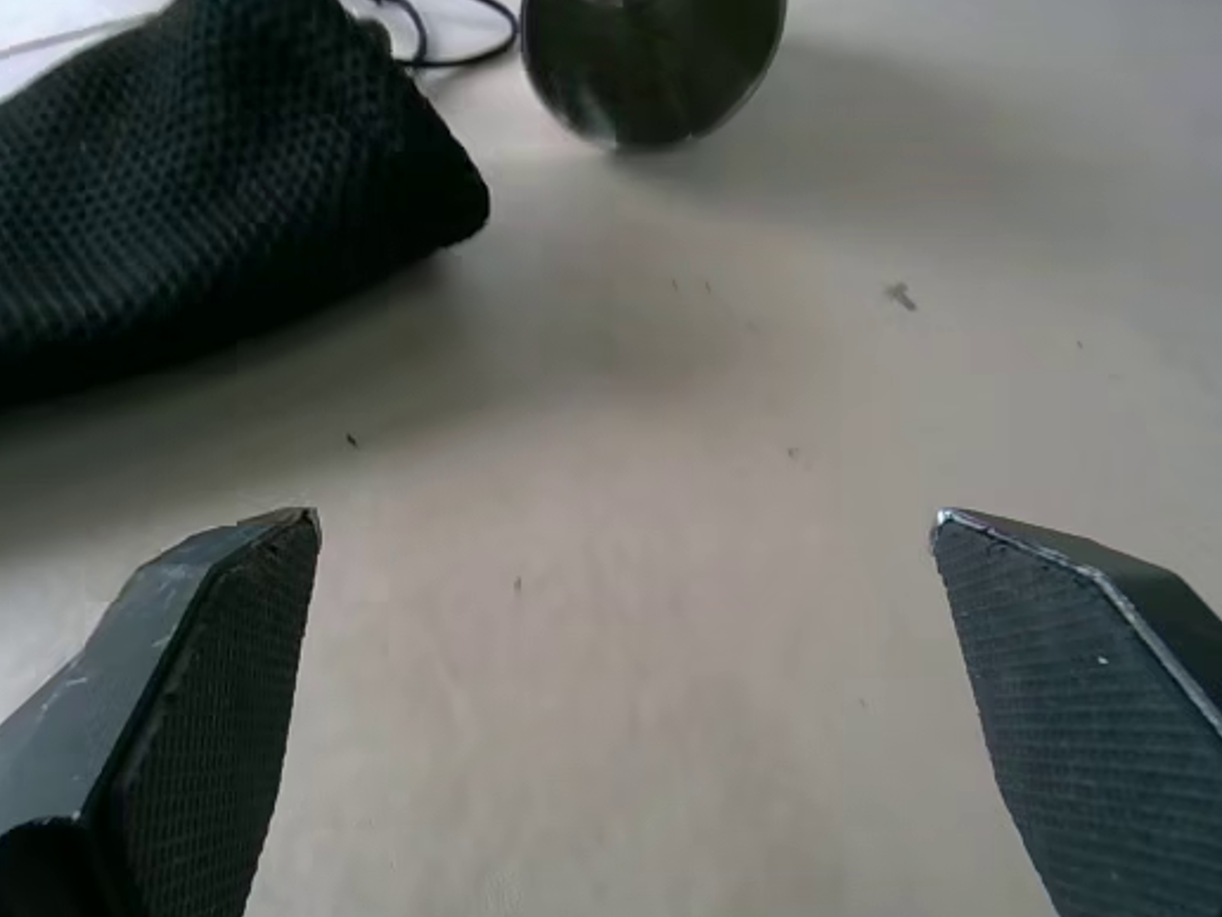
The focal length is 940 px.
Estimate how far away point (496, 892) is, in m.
0.13
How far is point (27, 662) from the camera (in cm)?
14.1
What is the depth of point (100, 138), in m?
0.19
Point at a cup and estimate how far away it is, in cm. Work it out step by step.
Position in the image: (652, 15)
Edges: (522, 35), (782, 35)
Span in pixels = 782 - 522 = 260 px
Real span ≈ 6.4 cm
Depth = focal length * real span / span in pixels = 940 * 6.4 / 260 = 23.1 cm
